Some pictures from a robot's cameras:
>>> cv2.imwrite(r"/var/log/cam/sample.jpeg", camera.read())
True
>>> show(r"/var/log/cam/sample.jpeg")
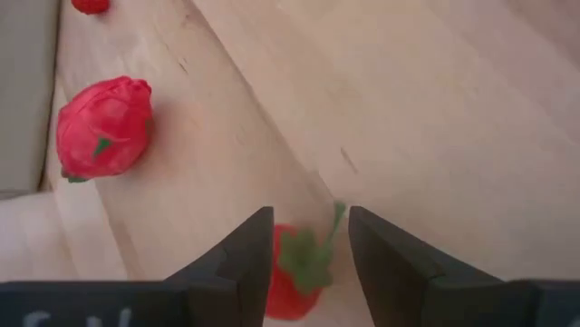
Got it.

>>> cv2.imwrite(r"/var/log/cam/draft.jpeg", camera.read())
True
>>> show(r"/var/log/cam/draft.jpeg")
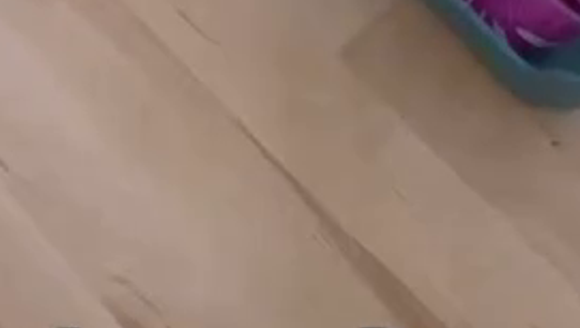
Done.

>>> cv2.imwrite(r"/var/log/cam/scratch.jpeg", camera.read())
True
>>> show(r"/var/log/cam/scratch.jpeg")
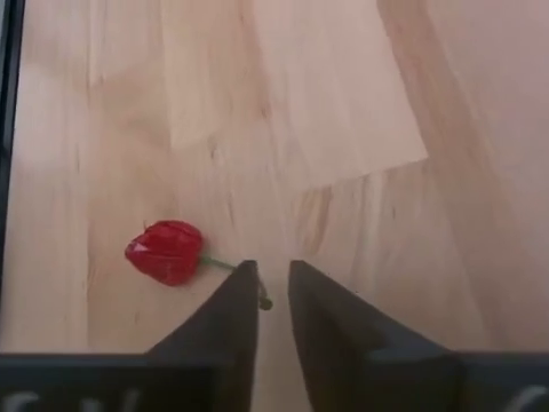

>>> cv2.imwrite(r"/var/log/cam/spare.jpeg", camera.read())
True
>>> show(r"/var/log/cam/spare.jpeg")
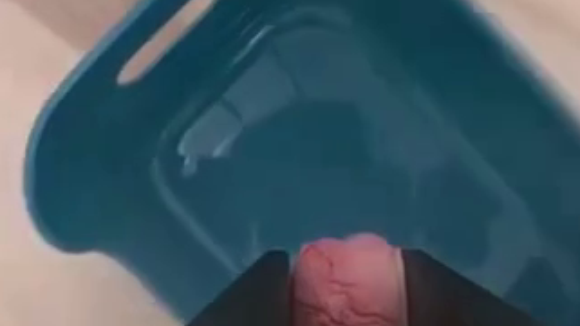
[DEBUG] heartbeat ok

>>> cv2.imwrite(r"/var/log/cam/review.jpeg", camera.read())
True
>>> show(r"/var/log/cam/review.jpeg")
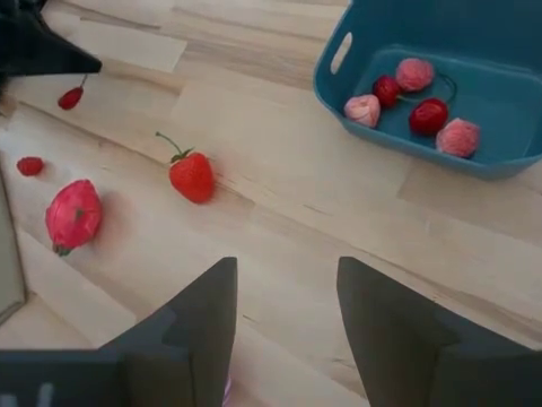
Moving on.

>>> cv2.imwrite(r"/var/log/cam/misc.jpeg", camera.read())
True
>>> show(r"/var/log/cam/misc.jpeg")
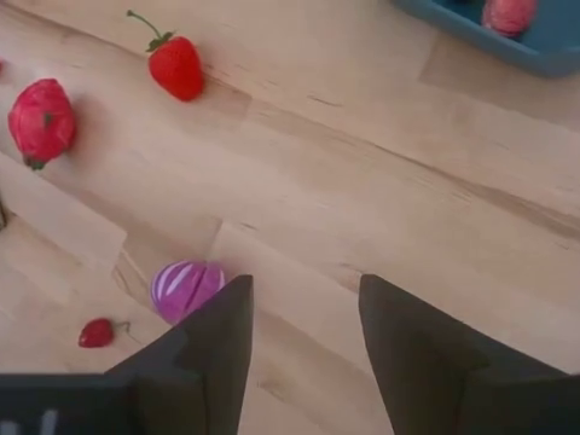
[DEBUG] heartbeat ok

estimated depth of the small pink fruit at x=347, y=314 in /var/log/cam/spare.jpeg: 9.4 cm
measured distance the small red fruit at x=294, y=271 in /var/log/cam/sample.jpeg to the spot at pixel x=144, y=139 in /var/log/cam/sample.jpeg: 12.2 cm
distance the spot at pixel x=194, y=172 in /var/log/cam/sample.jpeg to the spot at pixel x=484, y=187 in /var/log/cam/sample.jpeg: 15.0 cm
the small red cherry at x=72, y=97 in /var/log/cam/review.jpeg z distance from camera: 45.1 cm
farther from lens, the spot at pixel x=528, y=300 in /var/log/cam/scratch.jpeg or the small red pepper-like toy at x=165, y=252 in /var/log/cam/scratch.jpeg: the small red pepper-like toy at x=165, y=252 in /var/log/cam/scratch.jpeg
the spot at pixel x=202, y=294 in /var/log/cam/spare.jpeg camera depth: 17.0 cm
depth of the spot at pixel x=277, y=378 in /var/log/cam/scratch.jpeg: 11.5 cm
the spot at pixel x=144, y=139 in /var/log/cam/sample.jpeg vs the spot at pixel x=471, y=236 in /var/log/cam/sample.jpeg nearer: the spot at pixel x=471, y=236 in /var/log/cam/sample.jpeg
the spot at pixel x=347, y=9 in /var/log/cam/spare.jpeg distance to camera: 17.2 cm
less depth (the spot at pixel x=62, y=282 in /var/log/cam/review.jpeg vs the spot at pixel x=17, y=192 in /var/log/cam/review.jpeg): the spot at pixel x=62, y=282 in /var/log/cam/review.jpeg
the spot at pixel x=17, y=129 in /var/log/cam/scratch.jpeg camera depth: 19.7 cm
